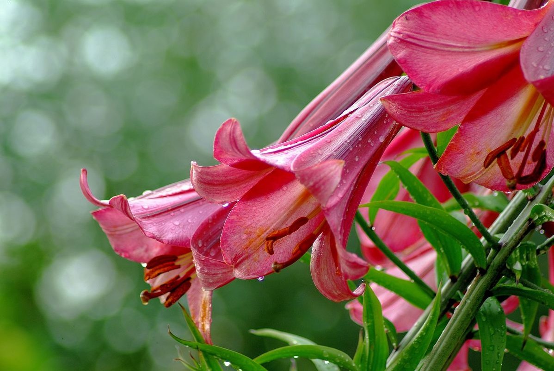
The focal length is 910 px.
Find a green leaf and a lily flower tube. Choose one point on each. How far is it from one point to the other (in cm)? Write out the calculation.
Green leaf: pixel (438, 224), depth: about 47.8 cm
Lily flower tube: pixel (300, 193), depth: about 48.0 cm
Difference across the image: about 7.4 cm
Depth difference = 48.0 - 47.8 = 0.2 cm
Distance = sqrt(difference across the image^2 + depth difference^2) = sqrt(7.4^2 + 0.2^2) = 7.4 cm
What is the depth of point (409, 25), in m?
0.416
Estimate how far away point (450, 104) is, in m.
0.437
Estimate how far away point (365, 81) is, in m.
0.513
